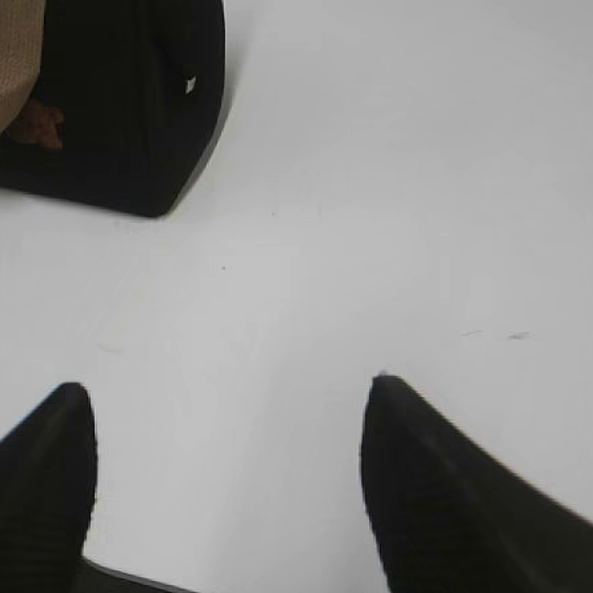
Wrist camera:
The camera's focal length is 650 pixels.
Q: In which direction and by how much should the end effector translate sideways to align with the bag located at (77, 93)?
A: Left by 3.4 inches
Q: Tell me how much farther the gripper must advance to line up with the bag located at (77, 93).
A: 12.1 inches
